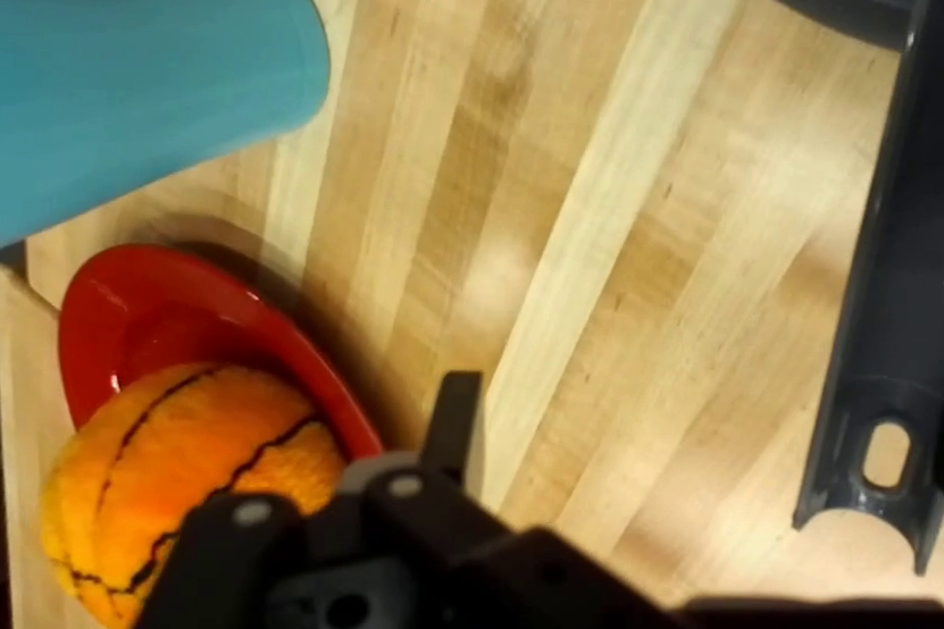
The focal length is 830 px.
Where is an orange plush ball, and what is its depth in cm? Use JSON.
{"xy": [210, 432], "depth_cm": 35.2}
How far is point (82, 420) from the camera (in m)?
0.49
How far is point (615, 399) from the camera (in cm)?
31.9
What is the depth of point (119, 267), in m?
0.41
